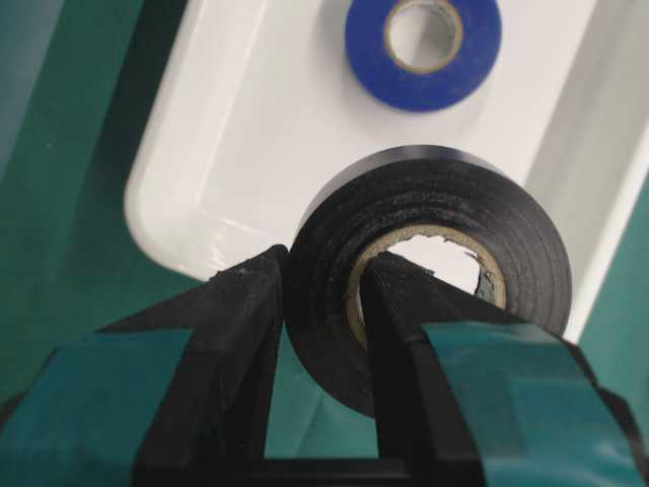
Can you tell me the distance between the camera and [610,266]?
335 mm

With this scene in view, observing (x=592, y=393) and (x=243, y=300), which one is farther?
(x=243, y=300)

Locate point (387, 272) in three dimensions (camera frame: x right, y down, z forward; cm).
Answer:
(1.5, 0.7, 13.6)

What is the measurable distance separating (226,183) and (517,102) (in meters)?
0.156

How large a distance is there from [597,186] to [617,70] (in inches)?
2.45

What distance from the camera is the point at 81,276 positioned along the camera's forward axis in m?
0.348

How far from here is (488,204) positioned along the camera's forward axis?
13.8 cm

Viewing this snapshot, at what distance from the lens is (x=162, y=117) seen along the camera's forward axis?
293mm

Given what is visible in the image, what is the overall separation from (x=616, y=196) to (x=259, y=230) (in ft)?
0.575

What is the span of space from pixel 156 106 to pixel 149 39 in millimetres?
62

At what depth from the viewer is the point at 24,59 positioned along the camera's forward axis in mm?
338

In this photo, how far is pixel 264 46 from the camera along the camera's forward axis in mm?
333

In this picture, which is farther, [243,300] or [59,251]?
[59,251]

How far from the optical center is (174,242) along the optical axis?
31.3cm

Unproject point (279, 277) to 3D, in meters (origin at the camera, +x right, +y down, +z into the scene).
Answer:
(-0.008, 0.009, 0.143)

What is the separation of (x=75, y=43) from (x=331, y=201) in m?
0.251

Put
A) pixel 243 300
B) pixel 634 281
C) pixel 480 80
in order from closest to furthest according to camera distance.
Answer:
pixel 243 300 < pixel 480 80 < pixel 634 281

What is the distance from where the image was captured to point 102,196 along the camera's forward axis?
13.52 inches

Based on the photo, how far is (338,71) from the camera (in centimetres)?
33.3

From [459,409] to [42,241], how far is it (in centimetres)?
31.5

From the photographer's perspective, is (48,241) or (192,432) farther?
(48,241)

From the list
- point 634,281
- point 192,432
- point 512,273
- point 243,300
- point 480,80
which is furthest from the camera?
point 634,281

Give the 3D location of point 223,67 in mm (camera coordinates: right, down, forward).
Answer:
(-46, -87, 326)
